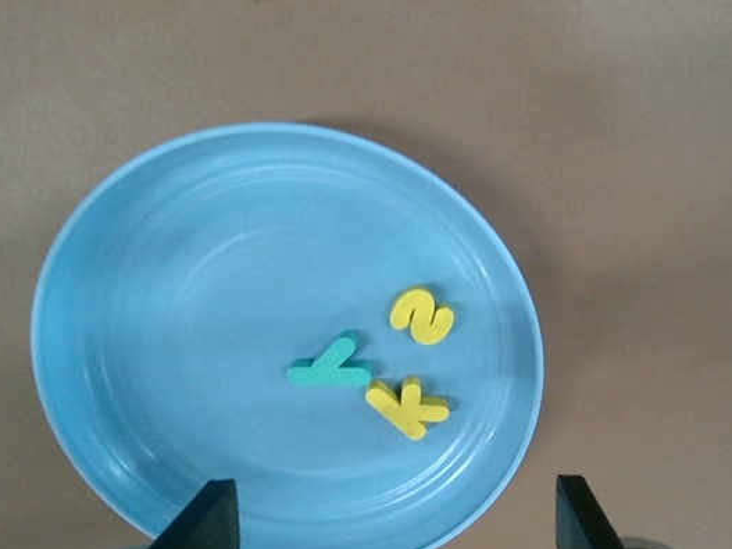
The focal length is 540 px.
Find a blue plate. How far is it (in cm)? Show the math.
Pixel: (245, 243)
Endpoints: (52, 250), (524, 449)
Span in pixels = √((524 - 52)² + (449 - 250)²) = 512 px
Actual span ≈ 19.5 cm
Distance from the camera = focal length × actual span / span in pixels = 540 × 19.5 / 512 = 20.6 cm
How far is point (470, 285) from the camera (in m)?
0.219
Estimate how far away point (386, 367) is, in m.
0.232
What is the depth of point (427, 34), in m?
0.197
